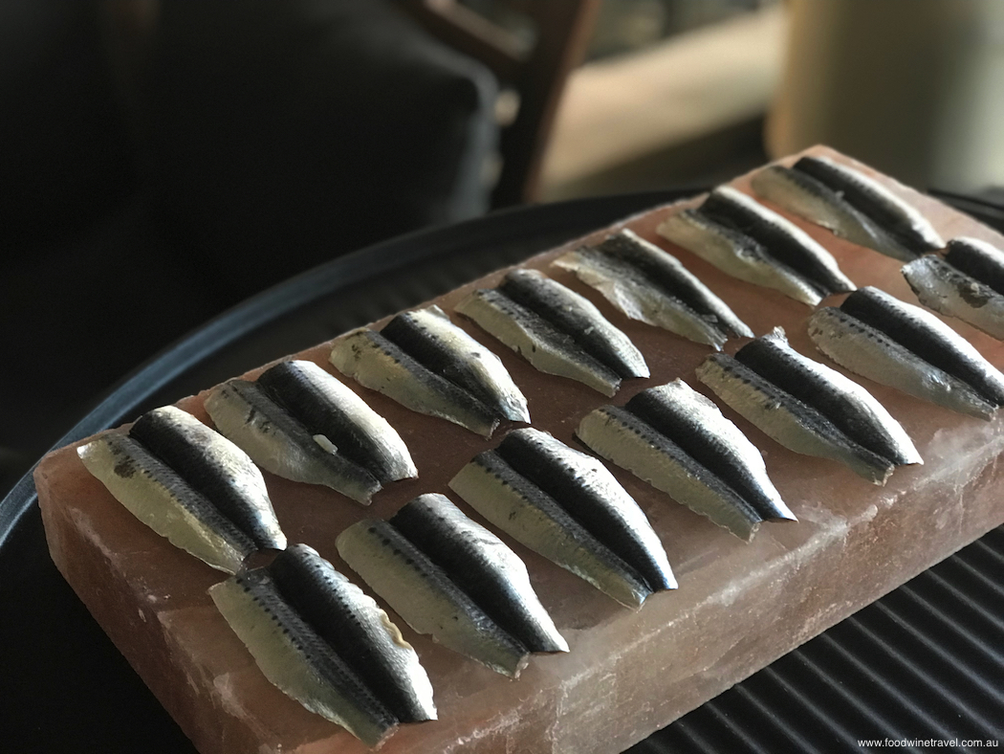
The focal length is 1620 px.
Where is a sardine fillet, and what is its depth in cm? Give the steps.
Location: (890, 363)
Edges: (810, 321), (991, 415)
Apparent size = √((991 - 810)² + (415 - 321)²) = 204 px
Physical size ≈ 8.0 cm
Depth = focal length × physical size / apparent size = 1620 × 8.0 / 204 = 63.5 cm
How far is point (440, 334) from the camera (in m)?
0.638
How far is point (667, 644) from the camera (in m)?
0.566
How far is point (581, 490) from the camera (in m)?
0.570
